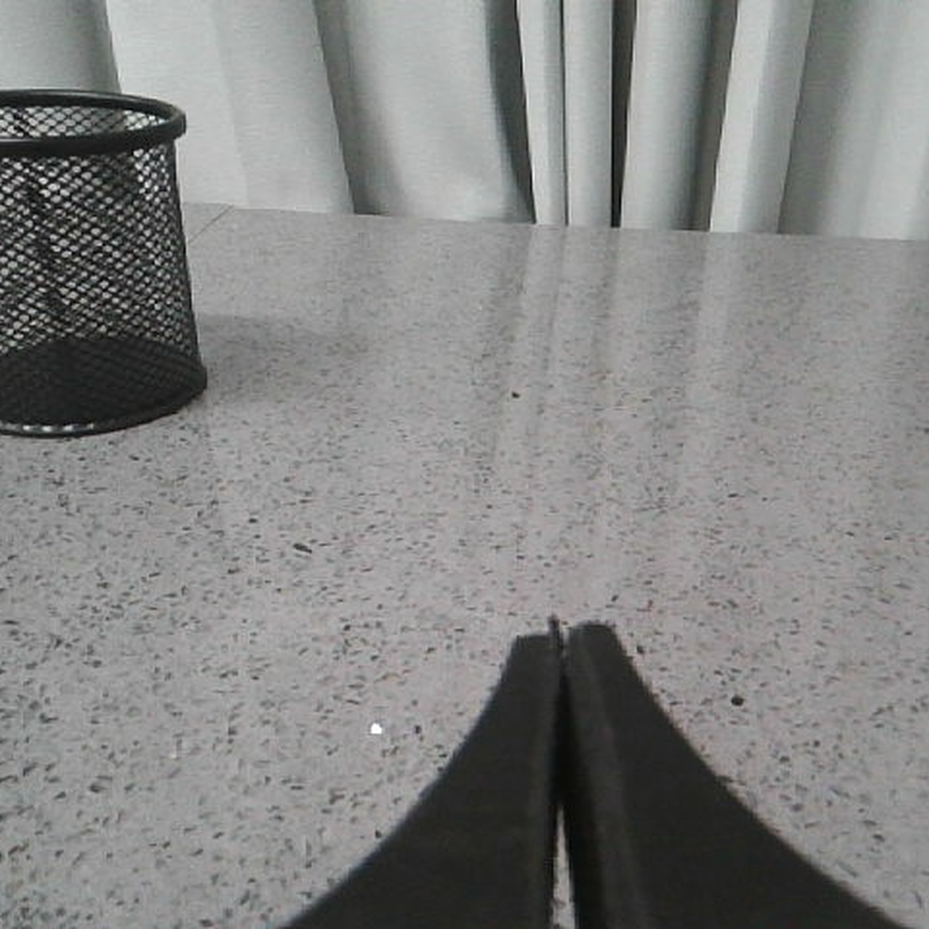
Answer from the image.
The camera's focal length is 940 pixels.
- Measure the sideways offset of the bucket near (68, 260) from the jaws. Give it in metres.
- About 0.151 metres left.
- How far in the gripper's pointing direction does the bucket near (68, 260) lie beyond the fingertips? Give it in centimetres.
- Estimated 19.9 centimetres.
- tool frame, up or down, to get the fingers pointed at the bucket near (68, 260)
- You'd move up.
